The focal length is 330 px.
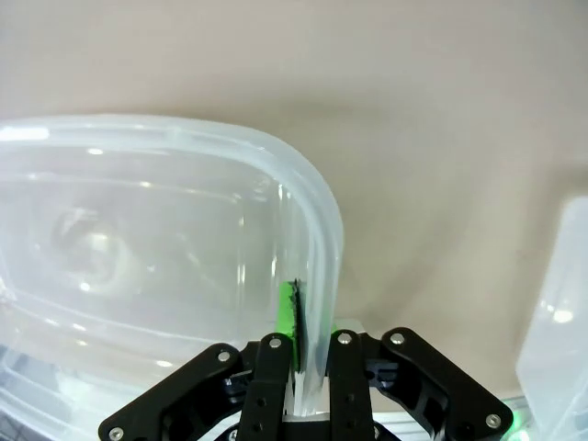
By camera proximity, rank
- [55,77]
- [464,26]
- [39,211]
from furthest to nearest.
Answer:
1. [39,211]
2. [55,77]
3. [464,26]

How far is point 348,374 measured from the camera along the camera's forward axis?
0.090 meters

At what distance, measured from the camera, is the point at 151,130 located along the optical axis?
0.184 m

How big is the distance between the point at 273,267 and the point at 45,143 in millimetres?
186

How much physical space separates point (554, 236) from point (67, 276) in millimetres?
374

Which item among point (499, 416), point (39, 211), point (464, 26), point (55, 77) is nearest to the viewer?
point (499, 416)

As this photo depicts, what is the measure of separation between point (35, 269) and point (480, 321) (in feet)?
1.186

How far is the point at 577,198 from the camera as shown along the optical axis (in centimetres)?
18.7

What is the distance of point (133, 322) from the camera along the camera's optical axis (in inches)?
8.93

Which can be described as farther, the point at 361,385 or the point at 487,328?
the point at 487,328

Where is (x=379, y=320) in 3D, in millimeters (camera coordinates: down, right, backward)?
(65, 60, -223)

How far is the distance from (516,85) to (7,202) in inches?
15.46

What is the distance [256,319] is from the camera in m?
0.218

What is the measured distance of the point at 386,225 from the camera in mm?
202

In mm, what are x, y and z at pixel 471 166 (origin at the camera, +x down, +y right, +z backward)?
(-38, 111, -187)

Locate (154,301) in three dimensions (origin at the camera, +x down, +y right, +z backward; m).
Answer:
(0.053, -0.099, -0.218)

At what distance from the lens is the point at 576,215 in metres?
0.191

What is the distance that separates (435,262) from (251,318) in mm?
128

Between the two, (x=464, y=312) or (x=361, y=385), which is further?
(x=464, y=312)

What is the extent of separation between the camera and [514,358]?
233 mm

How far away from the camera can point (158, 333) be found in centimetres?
22.8

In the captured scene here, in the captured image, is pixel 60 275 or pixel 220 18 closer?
pixel 220 18

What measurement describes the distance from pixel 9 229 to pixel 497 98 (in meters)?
0.386
